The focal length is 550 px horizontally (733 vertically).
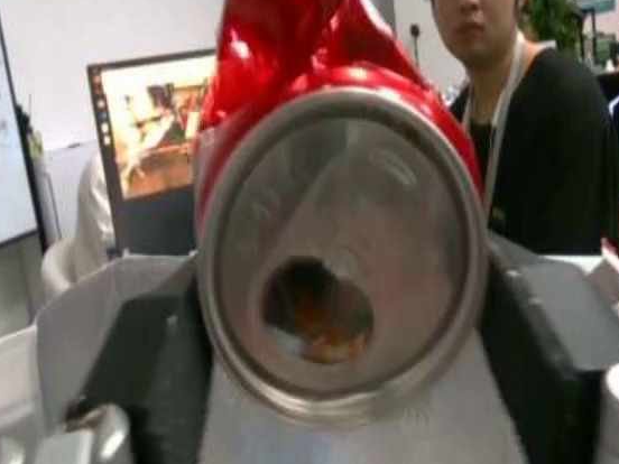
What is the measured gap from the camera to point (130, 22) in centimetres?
353.2

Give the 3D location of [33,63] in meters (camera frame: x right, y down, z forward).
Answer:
(-1.460, -0.668, 2.833)

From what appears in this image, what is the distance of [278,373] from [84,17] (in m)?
3.48

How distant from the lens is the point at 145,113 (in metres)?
1.32

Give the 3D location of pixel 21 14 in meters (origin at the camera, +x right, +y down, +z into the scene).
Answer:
(-1.492, -0.848, 2.779)

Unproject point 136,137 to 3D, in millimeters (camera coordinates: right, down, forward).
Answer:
(-417, -170, 1302)

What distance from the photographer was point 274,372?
10.2 centimetres

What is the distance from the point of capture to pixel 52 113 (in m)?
2.94

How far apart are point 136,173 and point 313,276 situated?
1.27 meters

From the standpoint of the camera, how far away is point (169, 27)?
3910mm

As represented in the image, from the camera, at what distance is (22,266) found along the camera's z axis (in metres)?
2.85

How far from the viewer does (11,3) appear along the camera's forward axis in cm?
273.0

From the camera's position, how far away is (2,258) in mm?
2720

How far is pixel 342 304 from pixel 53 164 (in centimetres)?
301.1

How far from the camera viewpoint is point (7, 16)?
269.6 cm
